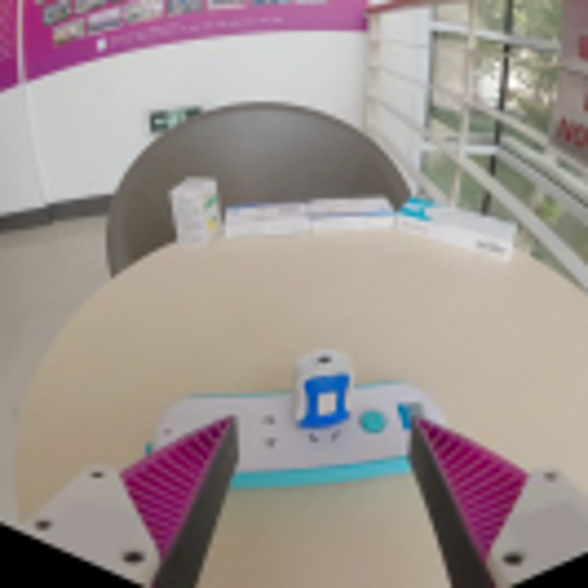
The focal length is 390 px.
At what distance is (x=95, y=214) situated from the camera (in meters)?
2.437

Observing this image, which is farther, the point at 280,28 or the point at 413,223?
the point at 280,28

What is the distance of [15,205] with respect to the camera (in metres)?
2.319

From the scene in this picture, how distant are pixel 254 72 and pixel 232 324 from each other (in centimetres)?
206.4

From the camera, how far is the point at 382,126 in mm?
2198

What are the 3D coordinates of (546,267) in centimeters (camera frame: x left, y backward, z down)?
(-31.6, -41.3, -3.1)

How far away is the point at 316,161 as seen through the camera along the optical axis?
3.524ft

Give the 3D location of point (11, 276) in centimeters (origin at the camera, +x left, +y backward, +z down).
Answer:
(180.2, -194.5, -8.6)

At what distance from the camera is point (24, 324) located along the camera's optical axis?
1.596m

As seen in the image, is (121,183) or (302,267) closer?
(302,267)

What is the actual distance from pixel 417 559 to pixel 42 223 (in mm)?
3060

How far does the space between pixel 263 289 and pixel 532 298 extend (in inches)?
11.57

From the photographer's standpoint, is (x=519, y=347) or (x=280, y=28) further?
(x=280, y=28)

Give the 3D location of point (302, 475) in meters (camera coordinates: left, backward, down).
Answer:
(-0.004, -0.216, 0.109)

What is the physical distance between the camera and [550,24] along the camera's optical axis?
1.419 metres

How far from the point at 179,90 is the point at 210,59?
26.2cm

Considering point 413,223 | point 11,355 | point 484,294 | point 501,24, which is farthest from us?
point 501,24

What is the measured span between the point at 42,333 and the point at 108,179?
1.206 metres

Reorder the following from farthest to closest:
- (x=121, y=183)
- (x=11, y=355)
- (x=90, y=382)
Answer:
(x=11, y=355) → (x=121, y=183) → (x=90, y=382)

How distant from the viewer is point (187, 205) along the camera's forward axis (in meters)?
0.450

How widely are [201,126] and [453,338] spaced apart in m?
0.955

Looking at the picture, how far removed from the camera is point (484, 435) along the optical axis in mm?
245

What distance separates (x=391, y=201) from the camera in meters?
1.000
